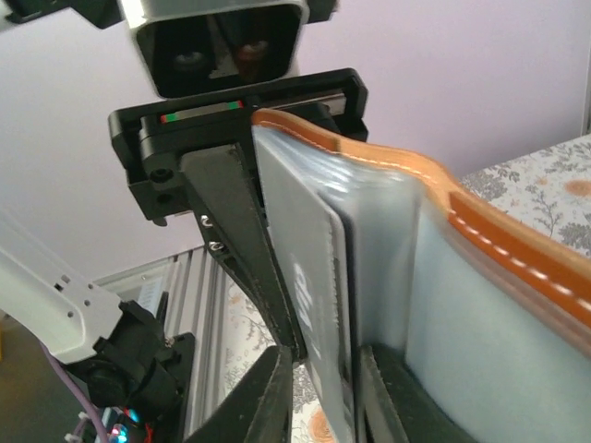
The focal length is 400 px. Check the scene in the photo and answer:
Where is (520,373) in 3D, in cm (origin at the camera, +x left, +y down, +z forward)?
(-3.4, 2.3, 5.8)

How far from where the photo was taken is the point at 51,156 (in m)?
0.630

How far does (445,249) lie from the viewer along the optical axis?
7.1 cm

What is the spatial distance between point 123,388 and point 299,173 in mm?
396

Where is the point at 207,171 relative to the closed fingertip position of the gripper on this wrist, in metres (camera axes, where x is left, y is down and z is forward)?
(0.039, -0.052, 0.047)

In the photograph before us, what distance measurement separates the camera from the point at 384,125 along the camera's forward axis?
646mm

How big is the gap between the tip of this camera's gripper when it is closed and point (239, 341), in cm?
47.6

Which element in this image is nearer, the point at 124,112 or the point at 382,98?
the point at 124,112

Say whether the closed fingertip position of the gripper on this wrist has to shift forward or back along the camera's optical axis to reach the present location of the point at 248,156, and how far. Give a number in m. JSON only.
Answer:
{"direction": "forward", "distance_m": 0.055}

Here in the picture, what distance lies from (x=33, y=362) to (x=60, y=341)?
1.123 feet

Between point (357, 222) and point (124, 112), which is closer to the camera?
point (357, 222)

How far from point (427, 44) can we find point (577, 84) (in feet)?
0.937

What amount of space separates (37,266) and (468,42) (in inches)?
24.46

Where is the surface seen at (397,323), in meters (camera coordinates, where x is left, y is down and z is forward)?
(-0.023, 0.022, 0.086)

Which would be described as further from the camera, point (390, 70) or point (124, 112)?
point (390, 70)

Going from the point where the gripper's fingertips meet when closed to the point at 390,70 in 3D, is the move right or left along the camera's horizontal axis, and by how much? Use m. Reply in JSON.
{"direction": "right", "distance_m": 0.137}

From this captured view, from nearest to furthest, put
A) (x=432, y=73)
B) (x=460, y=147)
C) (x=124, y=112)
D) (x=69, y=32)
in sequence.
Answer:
(x=124, y=112) → (x=69, y=32) → (x=432, y=73) → (x=460, y=147)

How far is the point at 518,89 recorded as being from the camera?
63.0cm

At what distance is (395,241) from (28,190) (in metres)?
0.730

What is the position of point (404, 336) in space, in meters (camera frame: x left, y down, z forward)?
(-0.024, 0.026, 0.086)

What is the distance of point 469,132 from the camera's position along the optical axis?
2.185 ft

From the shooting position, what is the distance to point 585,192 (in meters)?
0.539

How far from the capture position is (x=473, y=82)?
0.618m

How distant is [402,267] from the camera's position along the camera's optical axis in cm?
8.2

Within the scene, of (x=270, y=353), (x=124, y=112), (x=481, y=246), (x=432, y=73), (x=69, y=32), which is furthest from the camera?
(x=432, y=73)

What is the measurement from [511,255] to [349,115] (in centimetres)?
12.1

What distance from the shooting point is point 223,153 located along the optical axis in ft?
0.480
